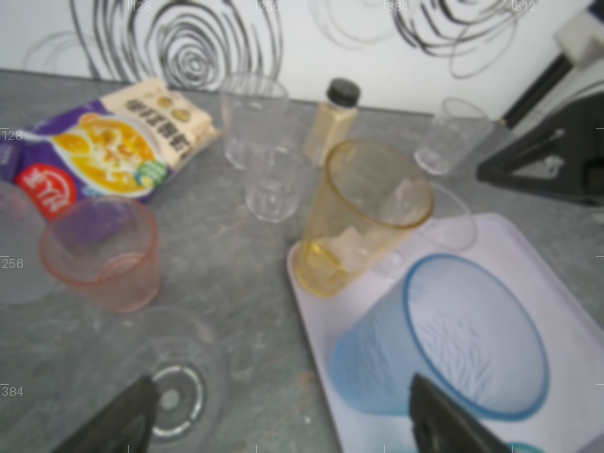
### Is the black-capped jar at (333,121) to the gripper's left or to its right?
Right

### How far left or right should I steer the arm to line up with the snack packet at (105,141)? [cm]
20.9 cm left

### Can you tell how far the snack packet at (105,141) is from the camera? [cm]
31.4 cm

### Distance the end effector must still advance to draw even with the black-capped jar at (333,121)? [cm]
31.3 cm

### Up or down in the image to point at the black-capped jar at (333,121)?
Up

